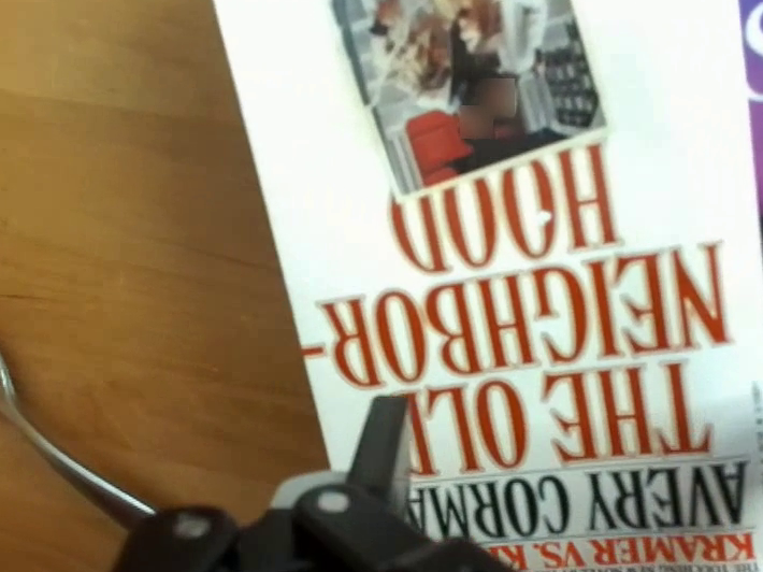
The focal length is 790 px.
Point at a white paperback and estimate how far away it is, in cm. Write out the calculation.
Location: (533, 296)
Edge pixels: (288, 293), (760, 247)
Apparent size = sqrt((760 - 288)^2 + (293 - 247)^2) = 474 px
Actual size ≈ 10.5 cm
Depth = focal length * actual size / apparent size = 790 * 10.5 / 474 = 17.5 cm
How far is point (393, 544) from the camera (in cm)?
10.4
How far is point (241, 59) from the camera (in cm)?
17.2
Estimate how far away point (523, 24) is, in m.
0.158
